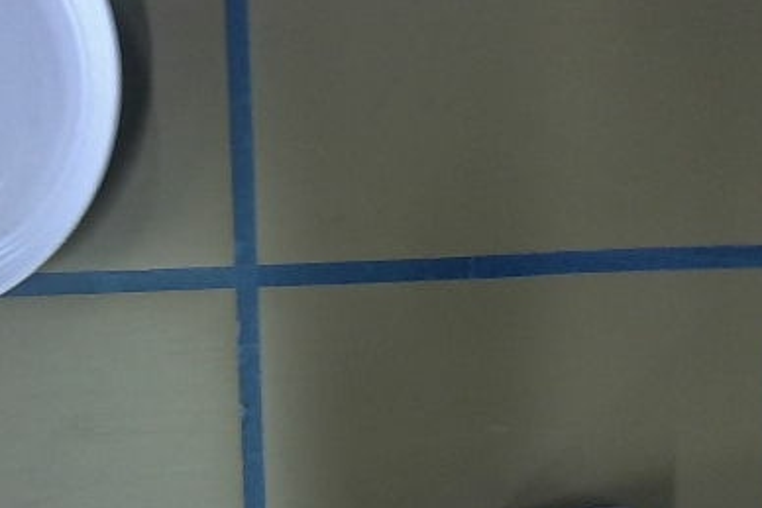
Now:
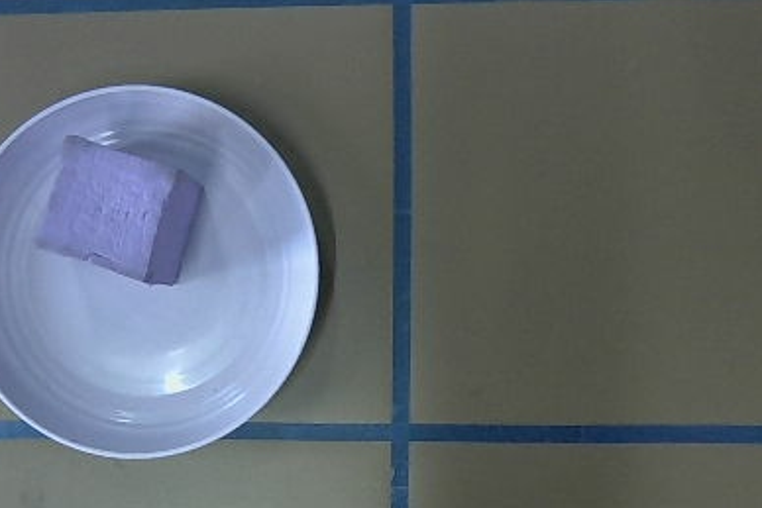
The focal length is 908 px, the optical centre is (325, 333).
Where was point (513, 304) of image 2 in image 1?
[381, 105]
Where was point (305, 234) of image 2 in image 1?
[98, 11]
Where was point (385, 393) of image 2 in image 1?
[225, 228]
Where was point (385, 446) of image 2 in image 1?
[228, 294]
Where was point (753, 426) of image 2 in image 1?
[679, 248]
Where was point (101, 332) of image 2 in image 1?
out of view
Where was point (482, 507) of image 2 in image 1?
[351, 364]
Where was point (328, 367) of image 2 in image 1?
[150, 197]
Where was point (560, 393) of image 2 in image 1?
[444, 217]
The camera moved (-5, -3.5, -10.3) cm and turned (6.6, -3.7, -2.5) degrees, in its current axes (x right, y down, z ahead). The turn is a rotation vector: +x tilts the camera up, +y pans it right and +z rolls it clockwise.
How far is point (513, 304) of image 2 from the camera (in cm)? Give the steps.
Same point in image 1: (381, 105)
Lens distortion: small
Corrected for the turn = (381, 105) rotated by (-6.6, 3.7, 2.5) degrees = (446, 216)
Disparity in y = 216 - 304 = -88 px
Pixels from centre = 216 - 333 = -117 px
Depth = (focal length * move down - pixels from centre * move ahead) / disparity = (908 * (-3.5) - (-117) * (-10.3)) / (-88) = (-3178 - 1205.1) / (-88) = -4383.1 / (-88) = 49.8 cm
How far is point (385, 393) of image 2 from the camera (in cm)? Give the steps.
Same point in image 1: (225, 228)
Lens distortion: small
Corrected for the turn = (225, 228) rotated by (-6.6, 3.7, 2.5) degrees = (287, 330)
Disparity in x = 287 - 385 = -98 px
Pixels from centre = 287 - 325 = -38 px
Depth = (focal length * move right - pixels from centre * move ahead) / disparity = (908 * (-5) - (-38) * (-10.3)) / (-98) = (-4540 - 391.4) / (-98) = -4931.4 / (-98) = 50.3 cm
